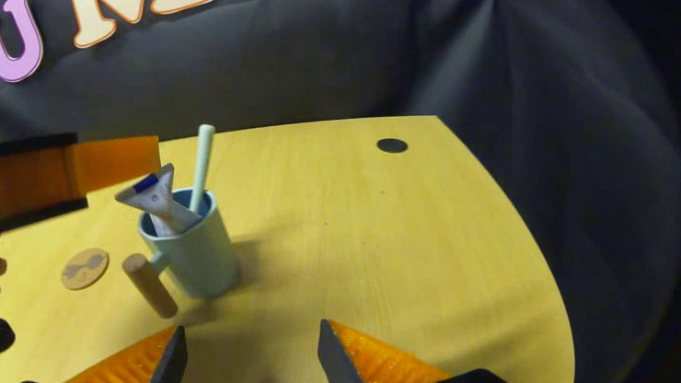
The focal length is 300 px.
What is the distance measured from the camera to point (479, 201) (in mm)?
394

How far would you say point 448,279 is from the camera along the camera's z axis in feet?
0.940

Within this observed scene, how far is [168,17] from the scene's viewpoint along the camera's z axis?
0.430 metres

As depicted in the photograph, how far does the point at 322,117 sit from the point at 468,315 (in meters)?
0.536

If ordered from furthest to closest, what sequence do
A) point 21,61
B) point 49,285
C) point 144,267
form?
point 21,61, point 49,285, point 144,267

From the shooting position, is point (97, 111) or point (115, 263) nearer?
point (115, 263)

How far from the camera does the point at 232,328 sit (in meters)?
0.237

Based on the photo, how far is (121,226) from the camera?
0.362m

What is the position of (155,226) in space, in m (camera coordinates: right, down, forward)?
(-0.154, 0.034, 0.212)

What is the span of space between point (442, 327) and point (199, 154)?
0.974 ft

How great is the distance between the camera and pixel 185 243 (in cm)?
21.7

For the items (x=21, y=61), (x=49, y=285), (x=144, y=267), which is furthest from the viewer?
(x=21, y=61)

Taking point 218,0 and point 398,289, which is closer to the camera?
point 398,289

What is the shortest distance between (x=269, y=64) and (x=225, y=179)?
0.962 feet

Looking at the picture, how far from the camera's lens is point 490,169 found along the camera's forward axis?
0.764 metres

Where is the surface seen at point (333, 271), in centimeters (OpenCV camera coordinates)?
(-0.4, 9.3, 30.0)

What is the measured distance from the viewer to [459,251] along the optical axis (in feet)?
1.044

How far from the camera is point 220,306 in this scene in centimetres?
25.8

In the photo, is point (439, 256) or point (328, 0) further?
point (328, 0)

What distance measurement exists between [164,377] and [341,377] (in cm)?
7.4

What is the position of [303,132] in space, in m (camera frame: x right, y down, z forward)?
(-0.074, -0.142, 0.609)

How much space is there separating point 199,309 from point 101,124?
604 mm

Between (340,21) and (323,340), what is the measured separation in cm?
60.3
